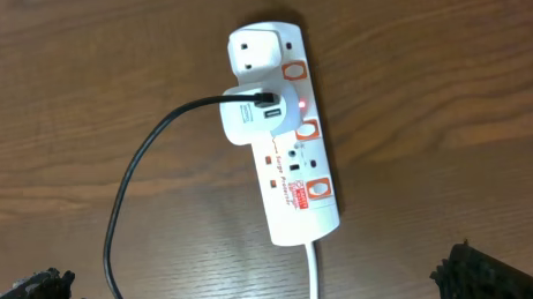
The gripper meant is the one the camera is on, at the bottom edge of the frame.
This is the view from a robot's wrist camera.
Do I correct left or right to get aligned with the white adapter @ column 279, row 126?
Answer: right
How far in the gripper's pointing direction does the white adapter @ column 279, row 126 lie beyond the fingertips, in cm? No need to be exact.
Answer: 23 centimeters
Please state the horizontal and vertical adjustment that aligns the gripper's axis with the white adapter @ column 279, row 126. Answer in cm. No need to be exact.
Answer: right by 3 centimeters / down by 4 centimeters
